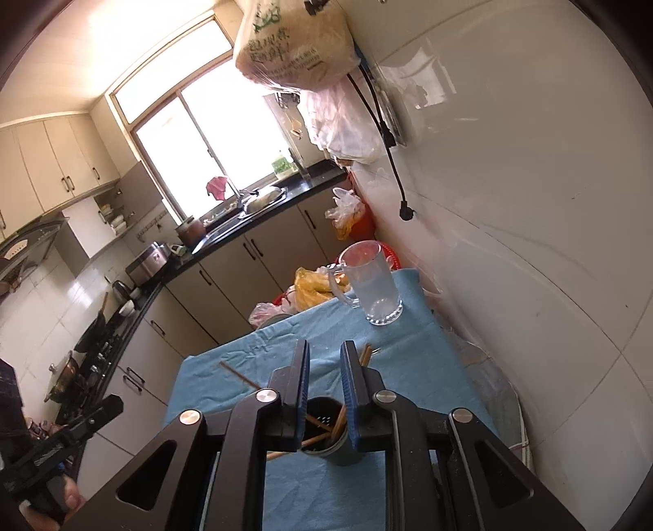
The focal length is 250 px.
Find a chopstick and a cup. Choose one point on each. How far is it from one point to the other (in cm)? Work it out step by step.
Chopstick: at (320, 425), depth ≈ 29.6 cm
Cup: at (379, 310), depth ≈ 47.6 cm
Gap in the image plane ≈ 17.7 cm
Depth gap = 47.6 - 29.6 = 18.0 cm
Distance = √(gap in the image plane² + depth gap²) = √(17.7² + 18.0²) = 25.2 cm
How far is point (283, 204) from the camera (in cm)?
137.5
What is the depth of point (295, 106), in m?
1.398
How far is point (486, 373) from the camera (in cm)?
42.5
